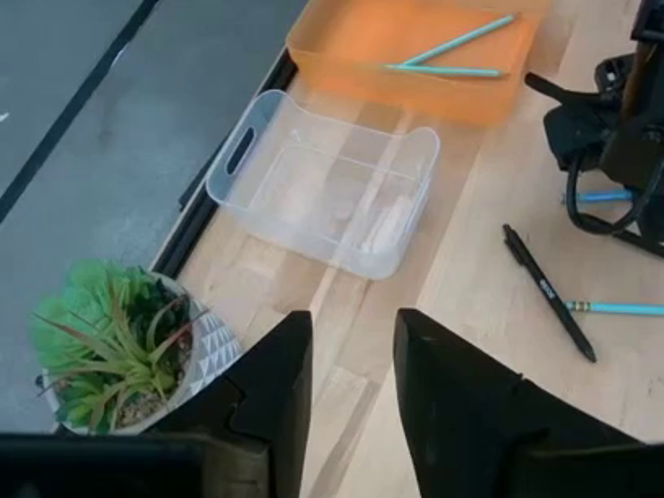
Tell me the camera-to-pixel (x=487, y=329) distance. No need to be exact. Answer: Depth: 48 cm.
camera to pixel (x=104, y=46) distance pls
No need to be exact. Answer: 198 cm, roughly.
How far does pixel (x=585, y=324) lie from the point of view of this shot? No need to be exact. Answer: Depth: 47 cm.
